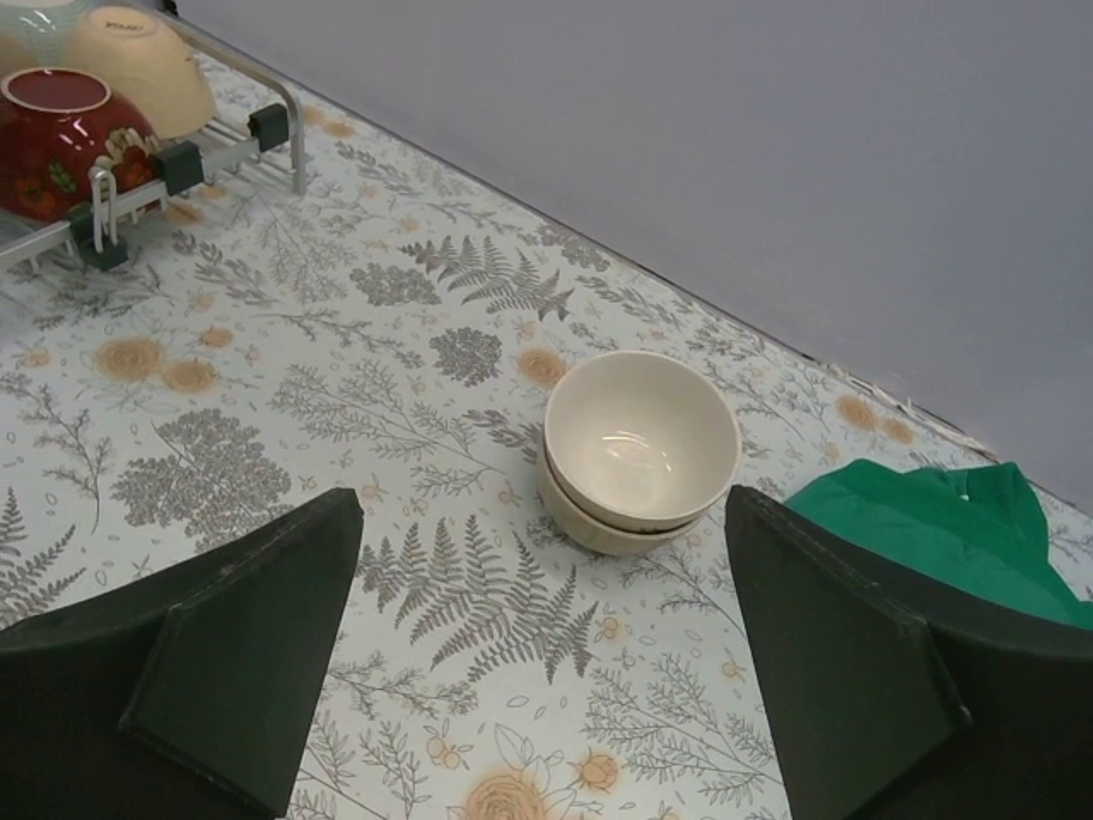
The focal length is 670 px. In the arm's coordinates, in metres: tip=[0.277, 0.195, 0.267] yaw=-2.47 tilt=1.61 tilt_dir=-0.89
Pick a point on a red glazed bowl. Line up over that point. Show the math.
Red glazed bowl: pixel (65, 123)
Where the gripper would land: (425, 784)
Offset right in the picture ≈ -0.277 m
Offset up in the picture ≈ 0.321 m
Picture right, in the arm's axes = (cos(yaw), sin(yaw)) = (cos(-2.47), sin(-2.47)) = (-0.783, -0.622)
Picture up, in the arm's axes = (-sin(yaw), cos(yaw)) = (0.622, -0.783)
Move = offset right * picture right + offset up * picture up = -0.277 * (-0.783, -0.622) + 0.321 * (0.622, -0.783) = (0.417, -0.079) m
Target = tip + move = (0.277, 0.195) + (0.417, -0.079) = (0.694, 0.116) m
Length of the move = sqrt(0.417^2 + (-0.079)^2) = 0.424 m
Already lined up (within 0.02 m)? 0.424 >= 0.02, so no
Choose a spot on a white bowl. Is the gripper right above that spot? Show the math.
White bowl: pixel (642, 436)
Where the gripper would land: (425, 784)
Offset right in the picture ≈ 0.111 m
Offset up in the picture ≈ 0.202 m
Picture right, in the arm's axes = (cos(yaw), sin(yaw)) = (cos(-2.47), sin(-2.47)) = (-0.783, -0.622)
Picture up, in the arm's axes = (-sin(yaw), cos(yaw)) = (0.622, -0.783)
Move = offset right * picture right + offset up * picture up = 0.111 * (-0.783, -0.622) + 0.202 * (0.622, -0.783) = (0.039, -0.227) m
Target = tip + move = (0.277, 0.195) + (0.039, -0.227) = (0.316, -0.032) m
Length of the move = sqrt(0.039^2 + (-0.227)^2) = 0.230 m
Lined up (within 0.02 m)? 0.230 >= 0.02, so no
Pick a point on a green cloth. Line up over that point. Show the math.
Green cloth: pixel (965, 528)
Where the gripper would land: (425, 784)
Offset right in the picture ≈ 0.327 m
Offset up in the picture ≈ 0.155 m
Picture right, in the arm's axes = (cos(yaw), sin(yaw)) = (cos(-2.47), sin(-2.47)) = (-0.783, -0.622)
Picture up, in the arm's axes = (-sin(yaw), cos(yaw)) = (0.622, -0.783)
Move = offset right * picture right + offset up * picture up = 0.327 * (-0.783, -0.622) + 0.155 * (0.622, -0.783) = (-0.160, -0.325) m
Target = tip + move = (0.277, 0.195) + (-0.160, -0.325) = (0.117, -0.130) m
Length of the move = sqrt((-0.160)^2 + (-0.325)^2) = 0.362 m
Already lined up (within 0.02 m)? 0.362 >= 0.02, so no
